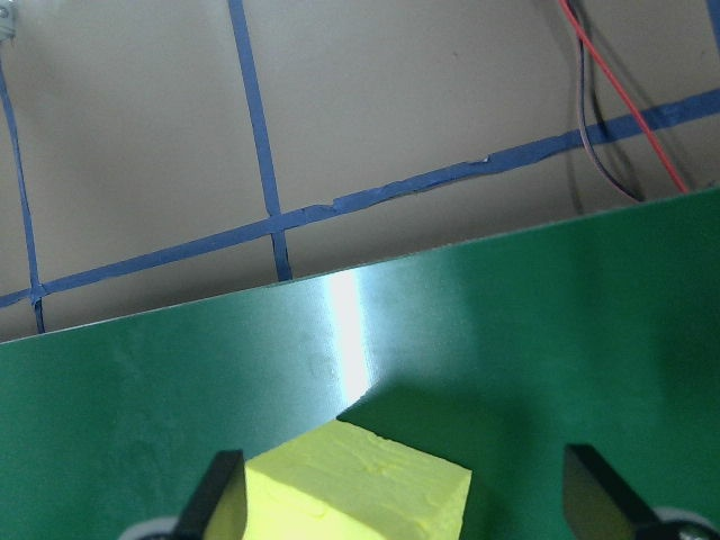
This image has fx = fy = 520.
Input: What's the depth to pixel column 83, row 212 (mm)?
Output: 399 millimetres.
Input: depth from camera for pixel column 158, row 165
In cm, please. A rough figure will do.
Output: 36 centimetres.
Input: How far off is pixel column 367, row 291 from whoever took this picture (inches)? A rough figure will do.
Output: 8 inches.
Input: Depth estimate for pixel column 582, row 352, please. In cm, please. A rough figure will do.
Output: 18 centimetres.
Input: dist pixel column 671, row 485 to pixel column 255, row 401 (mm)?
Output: 167 millimetres.
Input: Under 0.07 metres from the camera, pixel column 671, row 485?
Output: No.
